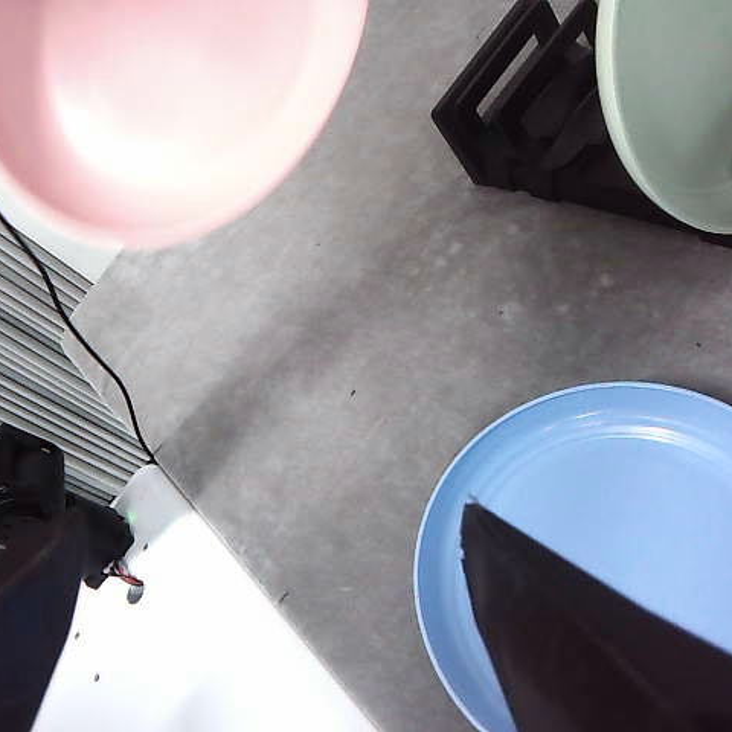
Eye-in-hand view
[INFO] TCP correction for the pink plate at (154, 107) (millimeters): left: 55, up: 67
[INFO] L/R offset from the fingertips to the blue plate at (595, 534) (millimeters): right: 169
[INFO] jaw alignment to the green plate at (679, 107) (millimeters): right: 204, up: 67
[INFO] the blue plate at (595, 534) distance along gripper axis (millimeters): 200
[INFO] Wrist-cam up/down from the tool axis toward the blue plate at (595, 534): down
